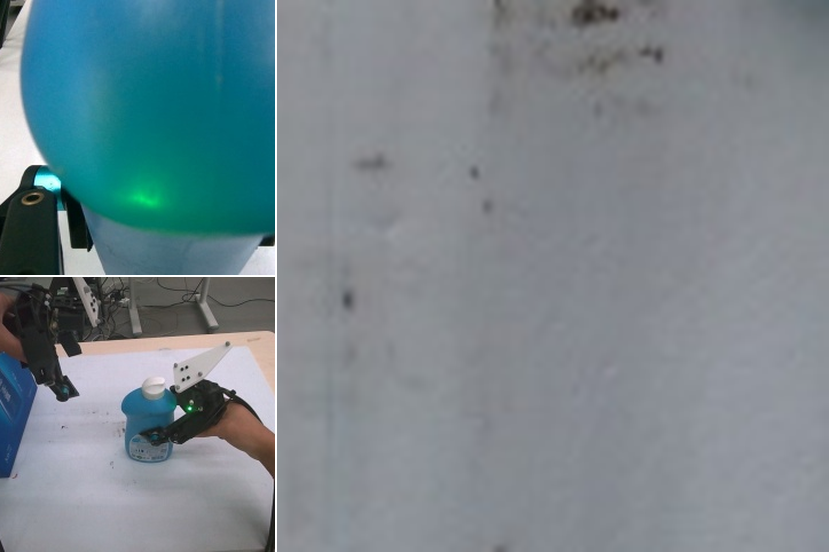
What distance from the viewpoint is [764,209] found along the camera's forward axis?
276 mm

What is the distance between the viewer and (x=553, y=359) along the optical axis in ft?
0.926

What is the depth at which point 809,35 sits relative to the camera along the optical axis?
0.273 metres

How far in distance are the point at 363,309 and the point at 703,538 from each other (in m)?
0.096

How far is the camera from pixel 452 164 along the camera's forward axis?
0.924 feet

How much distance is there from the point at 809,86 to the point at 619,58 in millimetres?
43

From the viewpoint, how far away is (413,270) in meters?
0.284

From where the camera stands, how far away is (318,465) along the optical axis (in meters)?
0.289

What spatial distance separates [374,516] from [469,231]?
0.234 feet

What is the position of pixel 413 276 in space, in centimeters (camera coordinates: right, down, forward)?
(-3.1, 0.0, 28.4)

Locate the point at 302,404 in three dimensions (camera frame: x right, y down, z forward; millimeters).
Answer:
(-58, 31, 288)

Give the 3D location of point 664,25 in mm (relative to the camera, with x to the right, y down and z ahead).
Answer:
(26, -56, 276)

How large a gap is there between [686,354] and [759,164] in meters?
0.046

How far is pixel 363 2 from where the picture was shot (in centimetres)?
28.1

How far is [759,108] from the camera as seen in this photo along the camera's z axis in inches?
10.82

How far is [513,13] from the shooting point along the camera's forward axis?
278 millimetres
